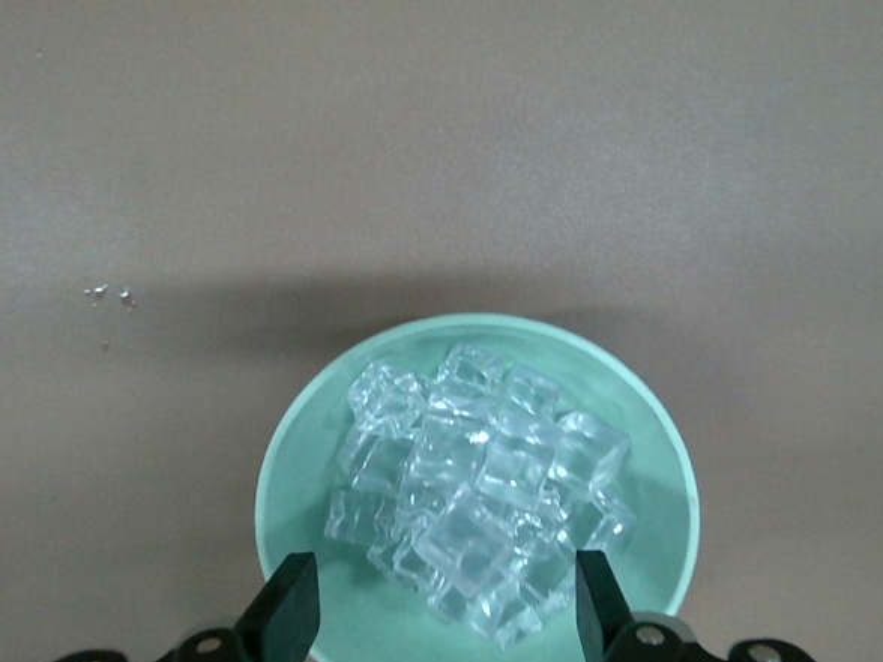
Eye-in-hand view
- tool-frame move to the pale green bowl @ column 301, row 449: 0.047 m to the left / 0.029 m up / 0.025 m forward
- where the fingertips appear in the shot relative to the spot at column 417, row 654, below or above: above
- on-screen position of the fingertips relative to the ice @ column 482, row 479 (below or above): below
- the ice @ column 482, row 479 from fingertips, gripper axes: 0.011 m to the right / 0.014 m up / 0.041 m forward
